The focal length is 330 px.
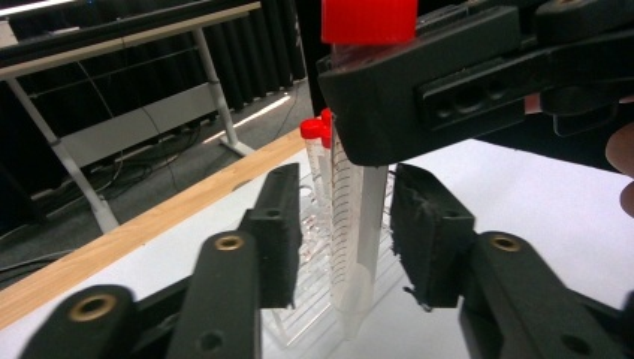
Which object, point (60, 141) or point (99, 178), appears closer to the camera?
point (60, 141)

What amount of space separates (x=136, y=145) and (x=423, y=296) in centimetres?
222.5

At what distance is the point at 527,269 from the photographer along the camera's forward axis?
6.2cm

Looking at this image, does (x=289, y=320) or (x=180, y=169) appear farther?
(x=180, y=169)

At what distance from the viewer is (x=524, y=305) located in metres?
0.053

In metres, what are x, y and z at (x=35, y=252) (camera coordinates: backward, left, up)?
(-1.403, 1.228, -0.312)

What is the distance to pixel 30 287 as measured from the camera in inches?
14.63

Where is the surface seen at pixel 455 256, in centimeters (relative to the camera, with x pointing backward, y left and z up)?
(-7.5, -3.2, -1.8)

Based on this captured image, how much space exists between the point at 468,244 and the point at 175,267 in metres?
0.330

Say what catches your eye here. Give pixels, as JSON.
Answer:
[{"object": "clear rack", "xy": [310, 225]}, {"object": "tube", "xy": [356, 247]}]

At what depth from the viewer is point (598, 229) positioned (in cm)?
29.7

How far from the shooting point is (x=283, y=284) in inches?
3.23

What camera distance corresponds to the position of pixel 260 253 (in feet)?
0.258

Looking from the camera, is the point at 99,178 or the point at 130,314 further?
the point at 99,178

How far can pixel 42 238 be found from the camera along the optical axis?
1.474 m

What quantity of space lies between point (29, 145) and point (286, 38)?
1.701 metres

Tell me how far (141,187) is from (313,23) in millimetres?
1192

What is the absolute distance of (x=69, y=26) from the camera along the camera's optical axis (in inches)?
59.04
